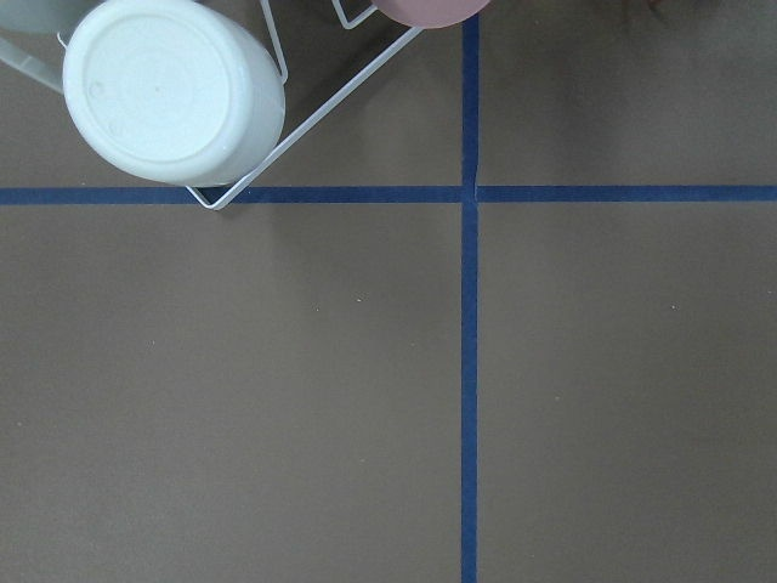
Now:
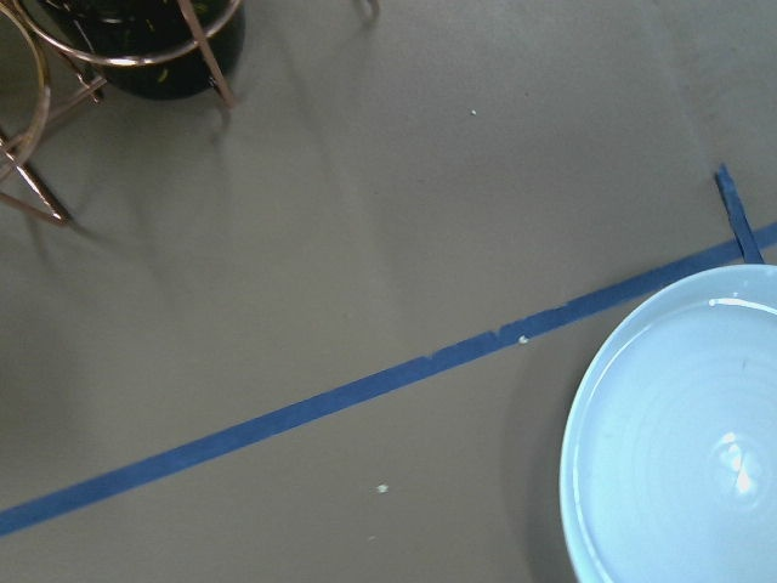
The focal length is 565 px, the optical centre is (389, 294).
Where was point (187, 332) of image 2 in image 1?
[699, 109]
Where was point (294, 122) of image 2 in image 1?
out of view
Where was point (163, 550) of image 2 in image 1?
[632, 249]
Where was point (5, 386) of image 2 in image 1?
[572, 102]
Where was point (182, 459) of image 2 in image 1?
[665, 195]
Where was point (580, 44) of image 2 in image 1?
out of view
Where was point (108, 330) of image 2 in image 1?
[649, 89]
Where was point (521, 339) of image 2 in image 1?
out of view
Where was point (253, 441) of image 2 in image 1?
[713, 200]
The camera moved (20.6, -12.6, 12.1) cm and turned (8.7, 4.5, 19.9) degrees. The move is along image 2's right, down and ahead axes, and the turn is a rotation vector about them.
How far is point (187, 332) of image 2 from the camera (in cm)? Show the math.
Match in image 1: (699, 109)
Lens distortion: small
Corrected for the turn = (699, 109) rotated by (-8.7, -4.5, -19.9) degrees = (572, 125)
Shift in x = 572 − 187 = 385 px
Pixels from centre = 572 − 389 = 183 px
Depth = (focal length × move right − pixels from centre × move ahead) / shift = (565 × 20.6 − 183 × 12.1) / 385 = (11639 − 2214.3) / 385 = 9424.7 / 385 = 24.5 cm
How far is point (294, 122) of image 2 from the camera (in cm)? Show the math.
Match in image 1: out of view, so can't triangulate
Depth by eye ≈ 25.7 cm
